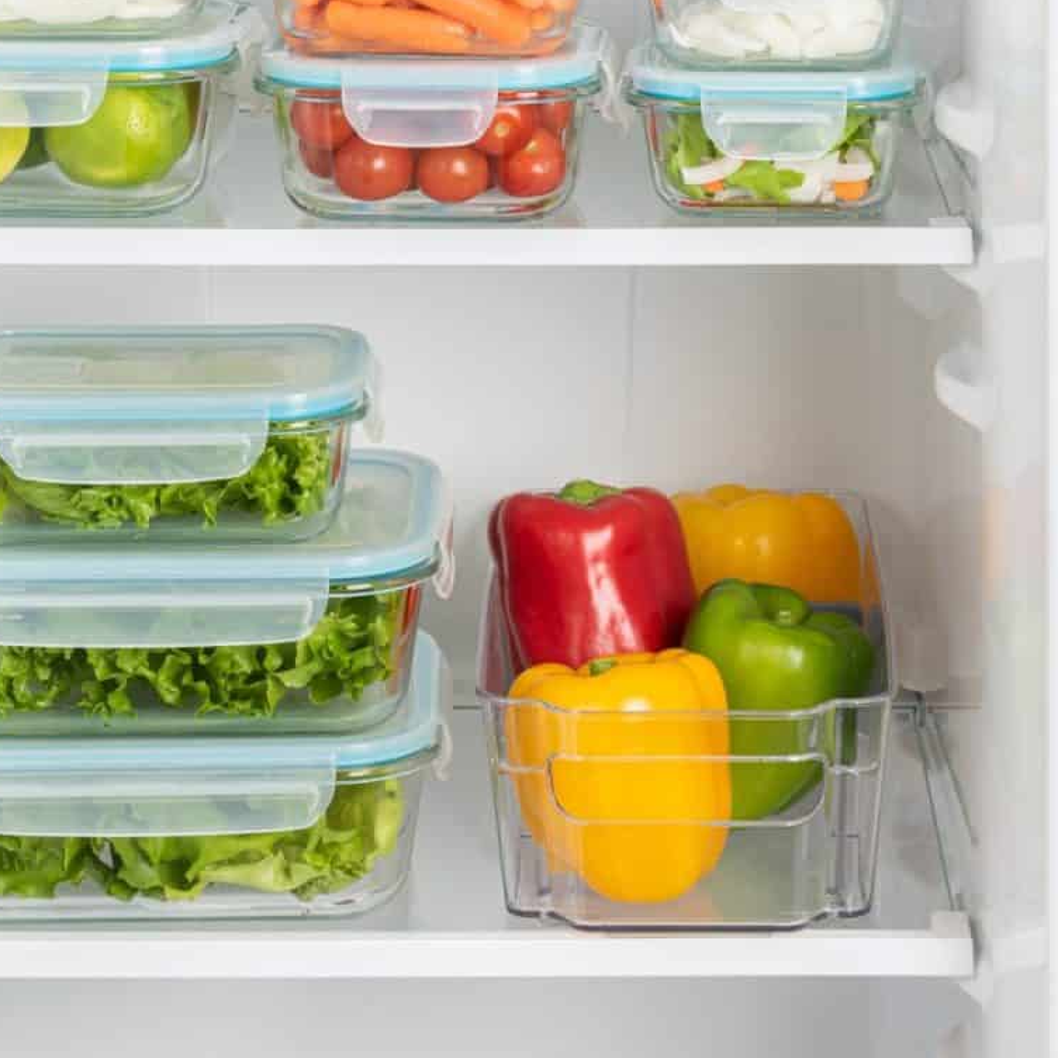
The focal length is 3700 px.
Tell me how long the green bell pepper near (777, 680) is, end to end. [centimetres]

The maximum extent of the green bell pepper near (777, 680) is roughly 9.5 cm.

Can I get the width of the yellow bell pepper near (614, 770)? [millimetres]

The true width of the yellow bell pepper near (614, 770) is 87 mm.

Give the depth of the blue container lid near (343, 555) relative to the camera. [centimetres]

From the lens, the blue container lid near (343, 555) is about 148.9 cm away.

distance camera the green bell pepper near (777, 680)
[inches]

The camera sees the green bell pepper near (777, 680) at a depth of 61.2 in.

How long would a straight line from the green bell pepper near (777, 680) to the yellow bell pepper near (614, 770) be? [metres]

Measured point to point, the green bell pepper near (777, 680) and the yellow bell pepper near (614, 770) are 0.106 m apart.

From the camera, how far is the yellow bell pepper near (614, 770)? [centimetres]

From the viewpoint of this photo, the yellow bell pepper near (614, 770) is 148.6 cm away.

